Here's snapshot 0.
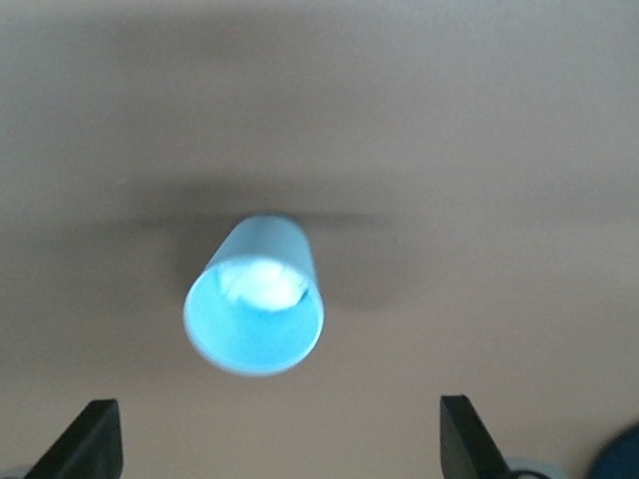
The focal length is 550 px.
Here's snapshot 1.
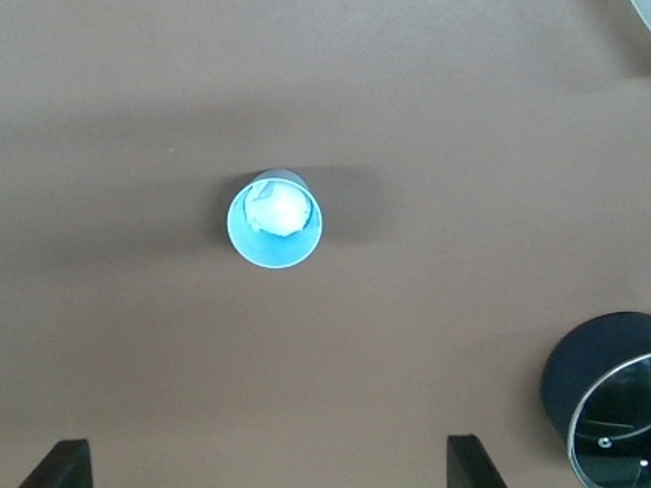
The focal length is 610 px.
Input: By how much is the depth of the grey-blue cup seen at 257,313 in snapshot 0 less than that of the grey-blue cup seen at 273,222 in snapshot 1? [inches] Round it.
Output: 7 in
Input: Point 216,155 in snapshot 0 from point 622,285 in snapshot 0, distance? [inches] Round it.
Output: ~12 in
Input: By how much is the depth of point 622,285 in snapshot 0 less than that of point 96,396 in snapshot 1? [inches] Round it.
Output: 10 in
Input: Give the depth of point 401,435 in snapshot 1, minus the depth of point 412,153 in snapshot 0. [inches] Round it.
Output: 12 in
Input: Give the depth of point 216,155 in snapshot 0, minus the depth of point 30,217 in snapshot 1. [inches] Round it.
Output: -9 in
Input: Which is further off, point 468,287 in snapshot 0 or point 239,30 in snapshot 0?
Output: point 468,287 in snapshot 0
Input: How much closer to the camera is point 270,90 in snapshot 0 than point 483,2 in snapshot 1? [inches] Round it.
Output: 7 in
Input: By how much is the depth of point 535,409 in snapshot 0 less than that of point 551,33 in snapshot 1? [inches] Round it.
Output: 3 in
